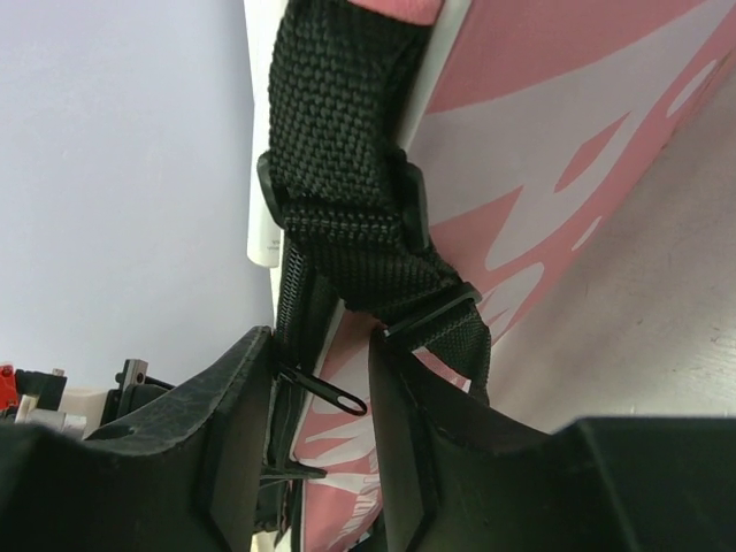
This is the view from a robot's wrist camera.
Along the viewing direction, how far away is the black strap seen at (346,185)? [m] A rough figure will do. 0.09 m
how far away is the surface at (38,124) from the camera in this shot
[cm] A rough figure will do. 66 cm
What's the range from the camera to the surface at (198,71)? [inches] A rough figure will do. 29 in
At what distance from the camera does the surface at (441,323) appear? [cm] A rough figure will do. 13 cm
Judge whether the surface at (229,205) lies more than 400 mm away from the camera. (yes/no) yes
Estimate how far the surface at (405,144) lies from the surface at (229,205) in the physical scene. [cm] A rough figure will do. 78 cm
